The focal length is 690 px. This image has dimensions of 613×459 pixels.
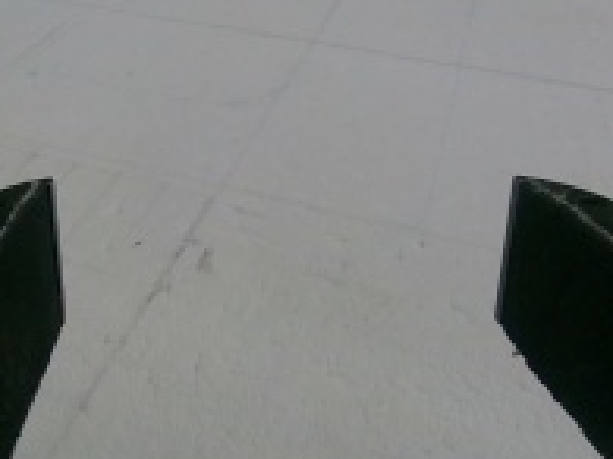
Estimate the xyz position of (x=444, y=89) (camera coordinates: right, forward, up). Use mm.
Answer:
(62, 319, 64)

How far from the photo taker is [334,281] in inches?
8.91

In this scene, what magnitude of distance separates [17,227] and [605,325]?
7.4cm

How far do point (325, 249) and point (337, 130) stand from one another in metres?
0.072

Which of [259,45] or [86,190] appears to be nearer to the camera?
[86,190]

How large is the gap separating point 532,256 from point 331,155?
17.8cm

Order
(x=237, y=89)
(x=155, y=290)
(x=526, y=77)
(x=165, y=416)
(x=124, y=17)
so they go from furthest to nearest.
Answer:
(x=124, y=17)
(x=526, y=77)
(x=237, y=89)
(x=155, y=290)
(x=165, y=416)

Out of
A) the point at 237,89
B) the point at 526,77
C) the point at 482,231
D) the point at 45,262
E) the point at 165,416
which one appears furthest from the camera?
the point at 526,77

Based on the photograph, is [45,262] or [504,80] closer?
[45,262]

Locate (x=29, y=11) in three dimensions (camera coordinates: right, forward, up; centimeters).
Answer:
(-15.5, 36.1, 12.3)

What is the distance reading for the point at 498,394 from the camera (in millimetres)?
200

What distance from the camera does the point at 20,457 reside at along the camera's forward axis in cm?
17.1

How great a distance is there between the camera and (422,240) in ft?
0.800

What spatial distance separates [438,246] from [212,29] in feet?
0.597

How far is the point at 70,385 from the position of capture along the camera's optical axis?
0.619 feet

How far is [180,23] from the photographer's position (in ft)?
1.171

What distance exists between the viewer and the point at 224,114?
0.295m

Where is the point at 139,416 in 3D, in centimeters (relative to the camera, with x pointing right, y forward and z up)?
(-4.5, 18.4, -5.1)

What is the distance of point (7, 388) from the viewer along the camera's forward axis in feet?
0.262

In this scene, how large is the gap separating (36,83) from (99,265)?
129mm

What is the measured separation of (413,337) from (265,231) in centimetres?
6.3

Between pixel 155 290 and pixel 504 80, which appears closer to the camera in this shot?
pixel 155 290

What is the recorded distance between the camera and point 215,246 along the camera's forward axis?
23.4cm
